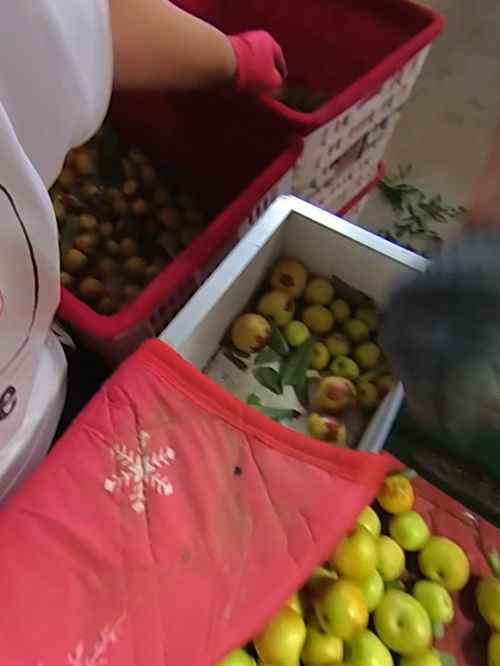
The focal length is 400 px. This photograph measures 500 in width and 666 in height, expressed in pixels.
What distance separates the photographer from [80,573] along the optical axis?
25.8cm

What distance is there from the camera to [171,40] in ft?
1.282

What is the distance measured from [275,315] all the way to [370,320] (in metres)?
0.115

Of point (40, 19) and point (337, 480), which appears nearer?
point (40, 19)

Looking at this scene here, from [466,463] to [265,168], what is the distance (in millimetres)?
405

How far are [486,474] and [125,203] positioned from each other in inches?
25.00

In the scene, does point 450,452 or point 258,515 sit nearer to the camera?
point 258,515

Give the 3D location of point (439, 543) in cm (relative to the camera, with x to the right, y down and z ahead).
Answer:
(16.8, 18.7, 35.5)

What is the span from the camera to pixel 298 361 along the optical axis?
0.453m

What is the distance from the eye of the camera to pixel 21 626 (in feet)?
0.785

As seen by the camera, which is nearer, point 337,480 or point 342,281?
point 337,480

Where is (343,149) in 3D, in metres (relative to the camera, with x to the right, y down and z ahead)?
(0.144, -0.283, 0.616)

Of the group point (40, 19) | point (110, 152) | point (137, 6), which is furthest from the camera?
point (110, 152)

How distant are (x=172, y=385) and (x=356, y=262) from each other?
258 millimetres

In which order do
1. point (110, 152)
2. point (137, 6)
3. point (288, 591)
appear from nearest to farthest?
point (288, 591) → point (137, 6) → point (110, 152)

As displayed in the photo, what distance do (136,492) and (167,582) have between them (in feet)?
0.202

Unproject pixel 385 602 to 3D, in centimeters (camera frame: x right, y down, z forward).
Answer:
(11.0, 21.8, 32.5)

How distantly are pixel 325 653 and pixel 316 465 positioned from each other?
5.31 inches

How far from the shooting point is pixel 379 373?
456 millimetres

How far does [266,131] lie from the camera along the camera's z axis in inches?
18.21

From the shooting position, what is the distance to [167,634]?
256 mm

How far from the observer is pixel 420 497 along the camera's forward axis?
1.310ft

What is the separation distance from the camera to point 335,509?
0.994 ft
